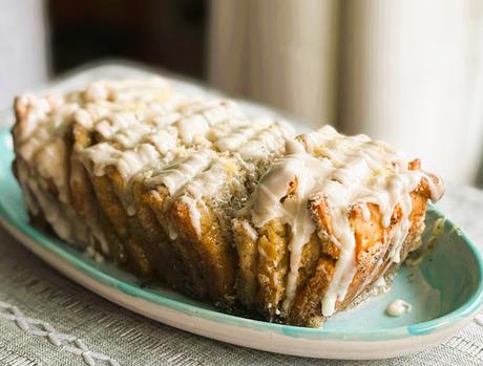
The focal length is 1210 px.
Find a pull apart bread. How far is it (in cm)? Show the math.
Position in the image: (221, 198)
Endpoints: (16, 148), (419, 245)
Span in pixels = √((419 - 16)² + (245 - 148)²) = 415 px
Actual span ≈ 21.0 cm
Distance = focal length · actual span / span in pixels = 1210 · 21.0 / 415 = 61.2 cm
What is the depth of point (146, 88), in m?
0.730
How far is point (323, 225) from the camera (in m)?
0.568
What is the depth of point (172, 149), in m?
0.639
